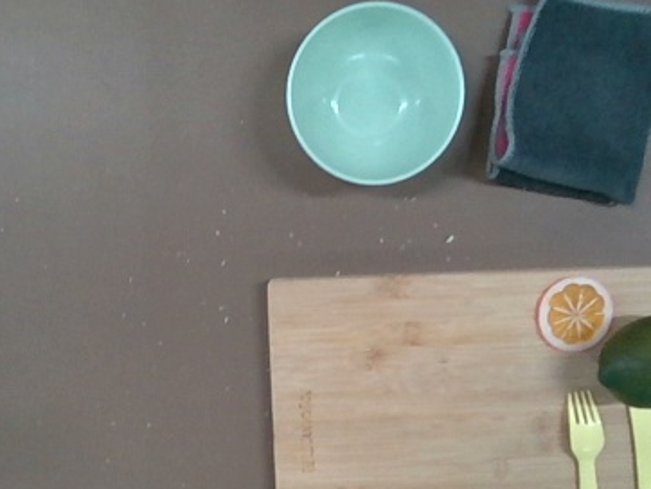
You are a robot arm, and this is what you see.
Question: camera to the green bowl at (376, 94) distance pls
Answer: About 52.1 cm.

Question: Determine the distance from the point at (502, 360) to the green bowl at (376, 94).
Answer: About 22.3 cm.

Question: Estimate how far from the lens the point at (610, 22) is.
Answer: About 52.4 cm.

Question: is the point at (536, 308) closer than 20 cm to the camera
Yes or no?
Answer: No.

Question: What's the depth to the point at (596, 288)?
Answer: About 53.4 cm.

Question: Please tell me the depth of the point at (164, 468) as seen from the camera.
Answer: About 55.3 cm.

